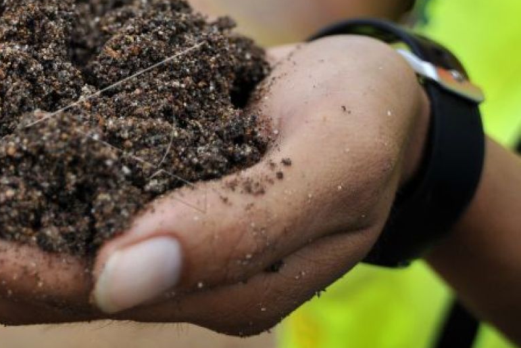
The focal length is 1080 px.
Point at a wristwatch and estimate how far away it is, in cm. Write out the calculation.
Position in the image: (440, 152)
Edge pixels: (421, 35), (431, 245)
Size in pixels = sqrt((431 - 421)^2 + (245 - 35)^2) = 210 px
Actual size ≈ 6.2 cm
Depth = focal length * actual size / size in pixels = 1080 * 6.2 / 210 = 31.9 cm
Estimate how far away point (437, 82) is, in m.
0.321
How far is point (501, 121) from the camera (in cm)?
37.2
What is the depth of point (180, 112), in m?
0.303
